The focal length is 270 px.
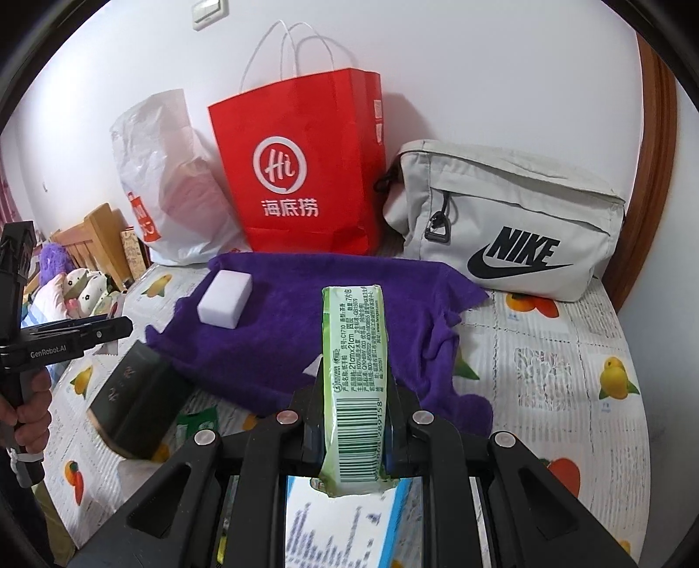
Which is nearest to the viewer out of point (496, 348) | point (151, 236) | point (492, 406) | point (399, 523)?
point (399, 523)

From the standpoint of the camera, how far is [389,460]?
0.211 ft

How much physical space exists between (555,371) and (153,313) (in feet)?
1.91

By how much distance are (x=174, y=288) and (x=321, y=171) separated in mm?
329

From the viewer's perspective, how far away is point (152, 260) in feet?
1.52

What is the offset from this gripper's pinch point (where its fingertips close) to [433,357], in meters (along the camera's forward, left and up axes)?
(0.121, -0.075, -0.022)

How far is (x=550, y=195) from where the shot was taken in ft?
0.81

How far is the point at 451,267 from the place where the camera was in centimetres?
31.4

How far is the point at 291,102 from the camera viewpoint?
258 millimetres

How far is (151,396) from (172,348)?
0.266ft

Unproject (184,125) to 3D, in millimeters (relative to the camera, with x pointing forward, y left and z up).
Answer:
(298, 272, 274)

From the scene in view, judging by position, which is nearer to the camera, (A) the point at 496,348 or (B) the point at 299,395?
(B) the point at 299,395

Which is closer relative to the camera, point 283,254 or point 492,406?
point 492,406

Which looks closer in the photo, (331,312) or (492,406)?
(331,312)

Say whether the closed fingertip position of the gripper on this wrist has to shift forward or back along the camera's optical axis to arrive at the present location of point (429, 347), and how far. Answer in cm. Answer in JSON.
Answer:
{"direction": "forward", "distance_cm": 13.2}

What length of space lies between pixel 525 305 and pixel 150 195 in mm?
581

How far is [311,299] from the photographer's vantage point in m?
0.34

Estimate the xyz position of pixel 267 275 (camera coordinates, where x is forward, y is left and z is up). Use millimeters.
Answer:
(378, 128, 32)

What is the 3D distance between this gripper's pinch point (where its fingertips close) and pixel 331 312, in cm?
5.2

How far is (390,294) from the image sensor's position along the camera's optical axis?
1.101 ft

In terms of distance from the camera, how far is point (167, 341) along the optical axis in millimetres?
265

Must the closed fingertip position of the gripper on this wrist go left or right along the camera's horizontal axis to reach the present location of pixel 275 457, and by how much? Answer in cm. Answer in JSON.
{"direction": "left", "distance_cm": 2.2}

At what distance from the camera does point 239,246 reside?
1.495ft

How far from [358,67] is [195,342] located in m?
0.46

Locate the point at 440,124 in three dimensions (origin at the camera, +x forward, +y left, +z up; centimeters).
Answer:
(33.6, -13.0, 26.5)

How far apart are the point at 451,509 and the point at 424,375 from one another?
0.680ft

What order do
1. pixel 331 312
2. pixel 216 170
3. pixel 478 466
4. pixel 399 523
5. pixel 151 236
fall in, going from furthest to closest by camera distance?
pixel 216 170 → pixel 151 236 → pixel 399 523 → pixel 331 312 → pixel 478 466
